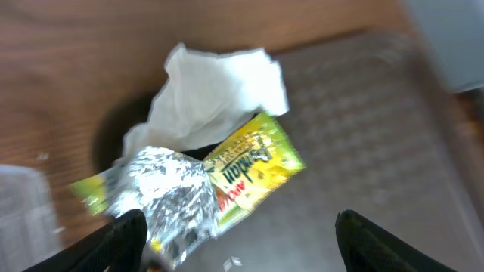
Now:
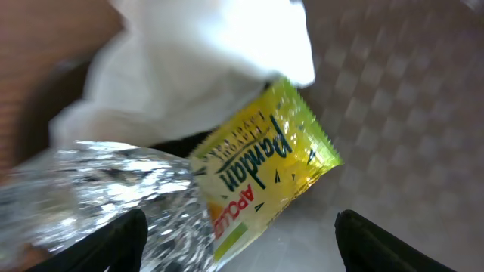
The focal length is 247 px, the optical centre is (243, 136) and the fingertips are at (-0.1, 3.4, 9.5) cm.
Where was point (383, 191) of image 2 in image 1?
[334, 187]
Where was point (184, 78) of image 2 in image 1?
[202, 109]
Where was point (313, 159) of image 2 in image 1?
[286, 165]
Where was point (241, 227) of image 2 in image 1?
[237, 208]
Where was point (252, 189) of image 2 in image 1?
[244, 183]
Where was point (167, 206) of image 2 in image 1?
[187, 193]
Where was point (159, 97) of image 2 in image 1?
[185, 120]
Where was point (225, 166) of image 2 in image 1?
[226, 167]
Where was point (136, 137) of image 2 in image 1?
[172, 146]
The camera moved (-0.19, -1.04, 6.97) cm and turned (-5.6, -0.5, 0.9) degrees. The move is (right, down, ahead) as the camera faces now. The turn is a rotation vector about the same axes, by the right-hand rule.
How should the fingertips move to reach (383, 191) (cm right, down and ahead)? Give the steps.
Match in image 1: (334, 187)
Lens distortion: small
With the camera's turn undone = (334, 187) rotated by (5.6, 0.5, -0.9) degrees = (336, 161)
Parallax in x = 336 − 383 = -47 px
Pixels from centre = 336 − 243 = 93 px
Depth = (focal length × move right − pixels from centre × move ahead) ÷ parallax = (247 × (-0.19) − 93 × 6.97) ÷ (-47) = (-46.93 − 648.21) ÷ (-47) = -695.14 ÷ (-47) = 14.8 cm
Right of the camera ≈ 8.5 cm
Down from the camera ≈ 3.4 cm
Offset = (right, down, depth) − fingertips = (8.5, 3.4, 14.8) − (-0.1, 3.4, 9.5) = (8.6, 0.0, 5.3) cm
Would closing now pinch that exact spot? no
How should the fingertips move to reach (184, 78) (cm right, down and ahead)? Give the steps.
Match in image 1: (202, 109)
Lens distortion: small
With the camera's turn undone = (202, 109) rotated by (5.6, 0.5, -0.9) degrees = (203, 85)
Parallax in x = 203 − 184 = 19 px
Pixels from centre = 203 − 243 = -40 px
Depth = (focal length × move right − pixels from centre × move ahead) ÷ parallax = (247 × (-0.19) − (-40) × 6.97) ÷ 19 = (-46.93 − (-278.8)) ÷ 19 = 231.87 ÷ 19 = 12.2 cm
Right of the camera = (x − centre x) × depth ÷ focal length = (184 − 243) × 12.2 ÷ 247 = -2.9 cm
Down from the camera = (y − centre y) × depth ÷ focal length = (78 − 136) × 12.2 ÷ 247 = -2.9 cm
Offset = (right, down, depth) − fingertips = (-2.9, -2.9, 12.2) − (-0.1, 3.4, 9.5) = (-2.8, -6.3, 2.7) cm
Would closing now pinch that exact spot? no
